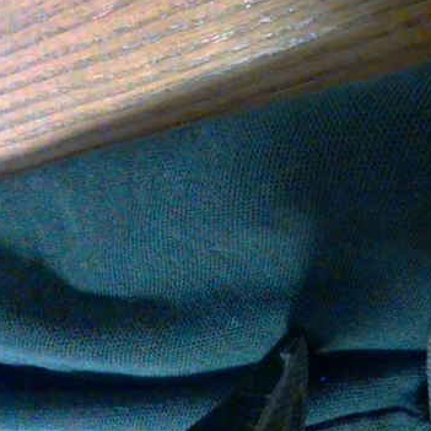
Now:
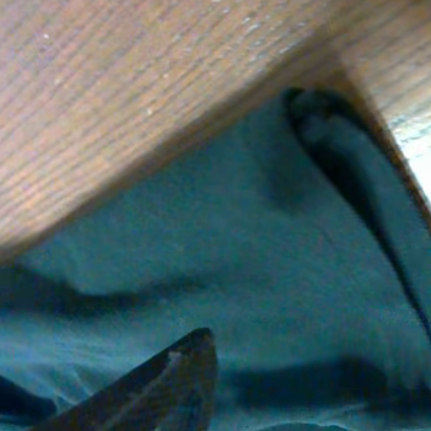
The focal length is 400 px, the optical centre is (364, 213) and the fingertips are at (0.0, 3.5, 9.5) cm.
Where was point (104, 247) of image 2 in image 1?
[115, 214]
